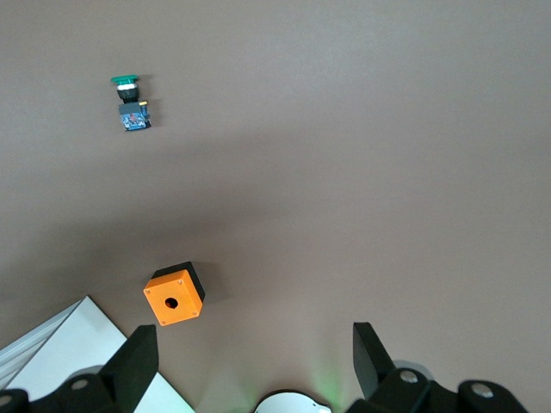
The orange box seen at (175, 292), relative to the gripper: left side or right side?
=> From what I can see, left.
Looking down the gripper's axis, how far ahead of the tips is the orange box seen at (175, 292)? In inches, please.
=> Roughly 15 inches.
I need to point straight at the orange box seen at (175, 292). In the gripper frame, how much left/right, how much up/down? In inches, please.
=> Move 6 inches left and 5 inches down.
